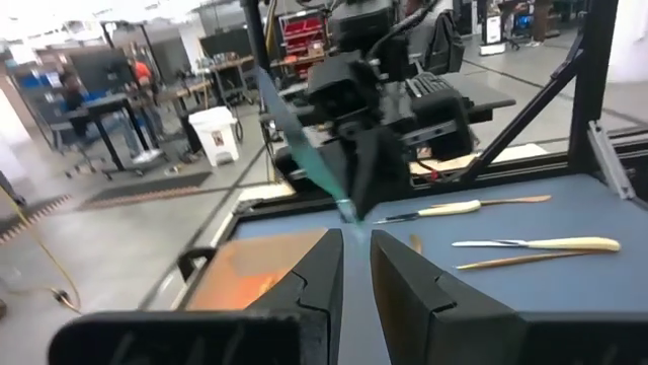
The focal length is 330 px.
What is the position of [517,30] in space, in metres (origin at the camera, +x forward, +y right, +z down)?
(5.176, 3.045, -2.463)

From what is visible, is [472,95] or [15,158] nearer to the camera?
[472,95]

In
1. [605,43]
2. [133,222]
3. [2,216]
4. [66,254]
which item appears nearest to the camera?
[605,43]

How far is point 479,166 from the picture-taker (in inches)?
25.96

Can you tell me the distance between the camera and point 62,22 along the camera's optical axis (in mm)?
4471

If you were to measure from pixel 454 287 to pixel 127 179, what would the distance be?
15.060 feet

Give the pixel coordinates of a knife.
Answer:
(289, 128)

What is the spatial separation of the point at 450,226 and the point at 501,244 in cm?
9.2

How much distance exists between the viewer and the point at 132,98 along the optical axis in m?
3.87

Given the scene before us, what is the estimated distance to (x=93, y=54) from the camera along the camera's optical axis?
11.589 ft

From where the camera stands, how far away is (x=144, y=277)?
2.11 metres

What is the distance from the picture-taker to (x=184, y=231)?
2.56 meters

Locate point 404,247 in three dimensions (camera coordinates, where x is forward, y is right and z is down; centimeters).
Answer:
(9.0, 2.1, 1.7)

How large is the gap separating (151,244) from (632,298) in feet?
8.90

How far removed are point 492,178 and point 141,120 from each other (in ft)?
15.24

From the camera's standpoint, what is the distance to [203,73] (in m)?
5.22

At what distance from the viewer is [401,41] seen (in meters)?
0.32

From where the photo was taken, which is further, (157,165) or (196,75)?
(196,75)
